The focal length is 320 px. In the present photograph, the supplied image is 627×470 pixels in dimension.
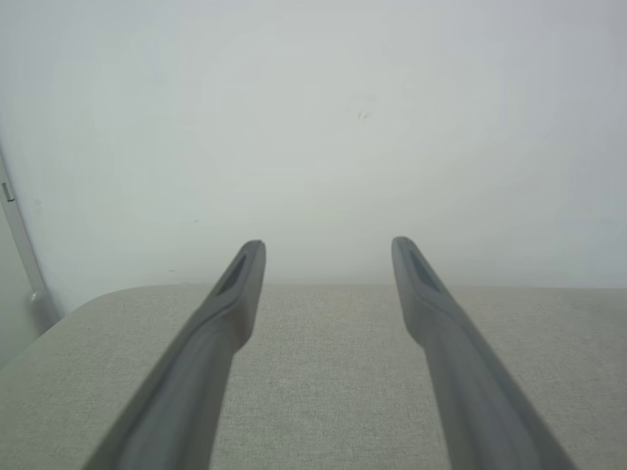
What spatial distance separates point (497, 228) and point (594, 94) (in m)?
0.301

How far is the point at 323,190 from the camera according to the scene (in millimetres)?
615

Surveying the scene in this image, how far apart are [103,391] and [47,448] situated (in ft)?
0.193

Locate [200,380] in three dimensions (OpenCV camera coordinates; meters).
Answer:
(-0.023, 0.029, 0.067)

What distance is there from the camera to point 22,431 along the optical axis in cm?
28.8

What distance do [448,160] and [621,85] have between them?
1.142 feet

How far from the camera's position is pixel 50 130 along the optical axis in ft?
1.971

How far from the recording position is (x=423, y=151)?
57.6cm

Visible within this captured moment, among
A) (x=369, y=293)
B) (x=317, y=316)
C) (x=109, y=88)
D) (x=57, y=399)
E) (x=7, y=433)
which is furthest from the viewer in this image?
(x=109, y=88)

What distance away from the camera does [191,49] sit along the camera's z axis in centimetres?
53.7

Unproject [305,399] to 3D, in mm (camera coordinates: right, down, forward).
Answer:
(-6, 152, 302)

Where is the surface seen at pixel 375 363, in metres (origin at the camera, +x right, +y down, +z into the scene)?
(0.067, 0.136, 0.339)

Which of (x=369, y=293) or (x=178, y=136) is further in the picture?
(x=178, y=136)

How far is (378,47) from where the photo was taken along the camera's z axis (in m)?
0.517

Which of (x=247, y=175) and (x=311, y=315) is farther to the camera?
(x=247, y=175)

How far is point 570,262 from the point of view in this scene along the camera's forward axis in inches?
25.71

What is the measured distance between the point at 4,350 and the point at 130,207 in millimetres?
364

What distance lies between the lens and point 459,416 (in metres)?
0.058

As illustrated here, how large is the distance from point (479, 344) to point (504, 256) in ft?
2.289

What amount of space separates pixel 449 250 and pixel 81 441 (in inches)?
24.41

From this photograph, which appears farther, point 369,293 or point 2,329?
point 2,329

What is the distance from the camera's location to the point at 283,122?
57.3 centimetres

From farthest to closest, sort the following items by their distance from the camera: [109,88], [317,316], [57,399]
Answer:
[109,88] → [317,316] → [57,399]
